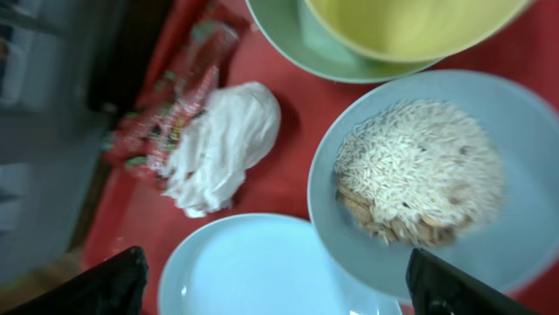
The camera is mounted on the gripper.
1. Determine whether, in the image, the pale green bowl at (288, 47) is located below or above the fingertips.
above
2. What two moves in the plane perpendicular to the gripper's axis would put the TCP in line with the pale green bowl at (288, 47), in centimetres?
right: 0.6; up: 6.2
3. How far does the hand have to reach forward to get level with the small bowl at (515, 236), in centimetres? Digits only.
4.6
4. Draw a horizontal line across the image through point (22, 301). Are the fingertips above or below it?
above
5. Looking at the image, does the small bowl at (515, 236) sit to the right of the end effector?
yes
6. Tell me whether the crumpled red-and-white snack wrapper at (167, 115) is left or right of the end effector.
left
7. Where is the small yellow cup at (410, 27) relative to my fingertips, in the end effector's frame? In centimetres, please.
right: 7.5; up: 7.1; forward: 10.3
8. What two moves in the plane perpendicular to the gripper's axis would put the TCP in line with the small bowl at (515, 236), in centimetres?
right: 12.6; down: 2.9
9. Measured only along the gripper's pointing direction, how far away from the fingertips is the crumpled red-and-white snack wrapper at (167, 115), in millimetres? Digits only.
118
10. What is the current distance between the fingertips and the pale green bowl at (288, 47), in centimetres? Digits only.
10.5
